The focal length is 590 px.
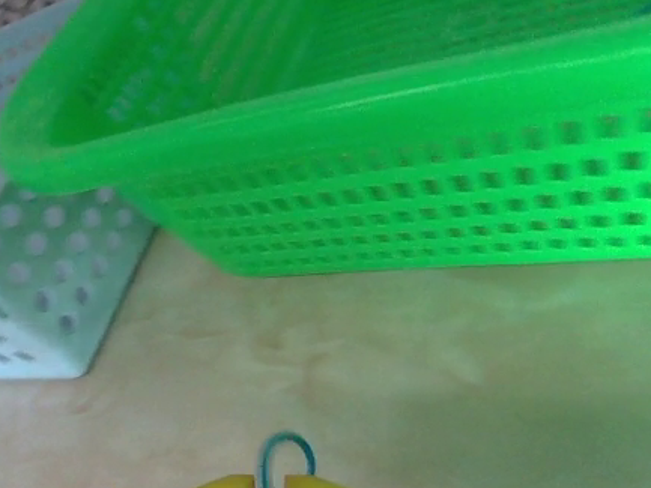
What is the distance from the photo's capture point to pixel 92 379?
23.6 cm

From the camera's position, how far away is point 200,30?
0.281 metres

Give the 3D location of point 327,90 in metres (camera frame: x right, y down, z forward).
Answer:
(0.000, -0.030, 0.120)

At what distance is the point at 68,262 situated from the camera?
23.1cm

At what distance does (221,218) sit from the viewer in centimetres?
18.6

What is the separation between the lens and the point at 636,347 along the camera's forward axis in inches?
6.49

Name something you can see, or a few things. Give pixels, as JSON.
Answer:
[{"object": "dark blue cable", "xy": [268, 481]}]

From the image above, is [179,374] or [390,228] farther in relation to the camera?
[179,374]

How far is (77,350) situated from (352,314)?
11.5 centimetres

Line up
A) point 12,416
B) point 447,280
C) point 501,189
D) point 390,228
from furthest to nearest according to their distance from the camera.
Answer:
point 12,416, point 447,280, point 390,228, point 501,189

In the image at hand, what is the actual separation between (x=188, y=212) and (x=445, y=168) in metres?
0.082

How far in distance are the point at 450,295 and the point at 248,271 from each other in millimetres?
76

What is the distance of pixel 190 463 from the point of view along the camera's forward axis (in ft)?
0.624

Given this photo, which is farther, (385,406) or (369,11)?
(369,11)

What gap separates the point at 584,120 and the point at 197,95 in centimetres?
18.4

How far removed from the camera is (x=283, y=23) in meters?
0.334

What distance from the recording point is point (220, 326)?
22.9cm

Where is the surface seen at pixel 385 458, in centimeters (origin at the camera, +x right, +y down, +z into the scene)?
(1.7, 6.2, 16.8)
